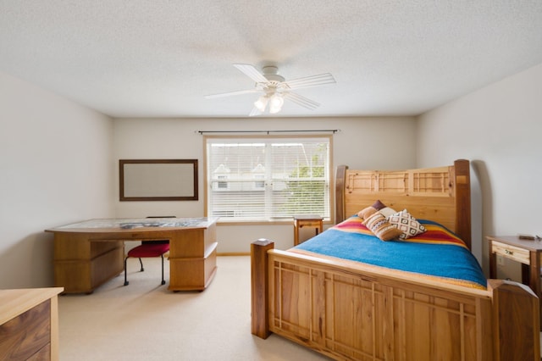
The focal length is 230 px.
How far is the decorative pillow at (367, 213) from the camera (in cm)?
323.4
